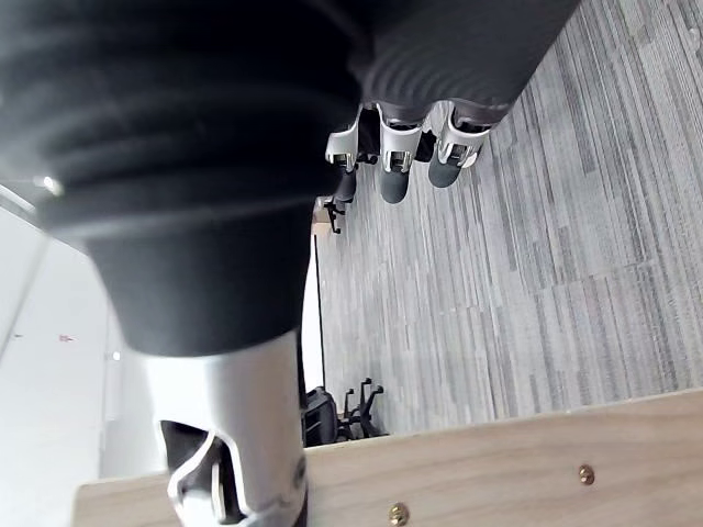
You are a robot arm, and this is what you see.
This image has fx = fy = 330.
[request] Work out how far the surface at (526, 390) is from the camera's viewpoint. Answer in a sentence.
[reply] The depth of the surface at (526, 390) is 100.4 cm.
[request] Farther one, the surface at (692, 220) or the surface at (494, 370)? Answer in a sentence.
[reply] When the surface at (692, 220) and the surface at (494, 370) are compared by camera distance, the farther is the surface at (494, 370).
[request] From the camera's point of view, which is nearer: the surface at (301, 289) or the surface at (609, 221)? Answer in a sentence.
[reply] Checking the surface at (301, 289) against the surface at (609, 221), the one with less depth is the surface at (301, 289).
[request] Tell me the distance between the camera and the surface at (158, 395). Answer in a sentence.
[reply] The camera sees the surface at (158, 395) at a depth of 6.5 cm.
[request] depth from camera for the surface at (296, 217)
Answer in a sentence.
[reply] The camera depth at the surface at (296, 217) is 6.2 cm.
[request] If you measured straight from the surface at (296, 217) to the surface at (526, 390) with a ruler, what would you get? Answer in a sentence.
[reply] In the real scene, the surface at (296, 217) and the surface at (526, 390) are separated by 115.9 cm, point to point.
